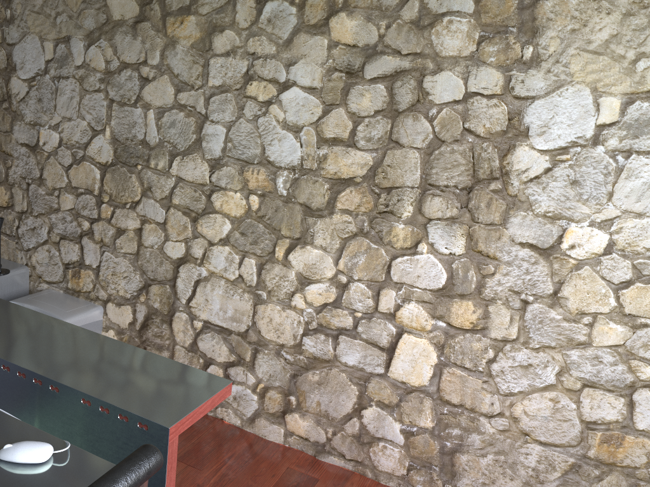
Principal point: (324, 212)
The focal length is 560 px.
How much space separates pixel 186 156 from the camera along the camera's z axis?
8.20ft

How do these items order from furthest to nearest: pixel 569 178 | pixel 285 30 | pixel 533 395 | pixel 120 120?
pixel 120 120
pixel 285 30
pixel 533 395
pixel 569 178

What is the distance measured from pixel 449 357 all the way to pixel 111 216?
1716 mm

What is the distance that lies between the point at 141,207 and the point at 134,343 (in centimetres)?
70

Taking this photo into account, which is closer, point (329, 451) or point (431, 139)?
point (431, 139)

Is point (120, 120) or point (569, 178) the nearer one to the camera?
point (569, 178)

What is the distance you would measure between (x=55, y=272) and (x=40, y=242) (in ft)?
0.59

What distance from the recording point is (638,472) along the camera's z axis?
1920 millimetres

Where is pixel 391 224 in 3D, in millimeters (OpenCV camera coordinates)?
(254, 46, 2153)

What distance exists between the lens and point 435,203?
6.79 feet

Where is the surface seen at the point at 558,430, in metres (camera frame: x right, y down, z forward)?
(0.84, 0.78, 2.01)

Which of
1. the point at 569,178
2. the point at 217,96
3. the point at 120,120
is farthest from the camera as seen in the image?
the point at 120,120

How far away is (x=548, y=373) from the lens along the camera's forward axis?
6.54ft

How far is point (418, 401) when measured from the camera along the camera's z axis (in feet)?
7.28

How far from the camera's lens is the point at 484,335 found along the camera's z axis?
2.07m

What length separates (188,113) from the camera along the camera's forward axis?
2.48 meters

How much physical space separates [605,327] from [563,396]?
0.97ft

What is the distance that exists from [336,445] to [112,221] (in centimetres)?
148

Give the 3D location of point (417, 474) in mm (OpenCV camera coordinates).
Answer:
(370, 1051, 2253)

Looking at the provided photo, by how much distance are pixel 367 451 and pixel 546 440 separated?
0.71 metres

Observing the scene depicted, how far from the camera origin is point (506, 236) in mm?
1986

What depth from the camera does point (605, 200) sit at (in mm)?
1841

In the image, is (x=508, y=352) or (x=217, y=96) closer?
(x=508, y=352)
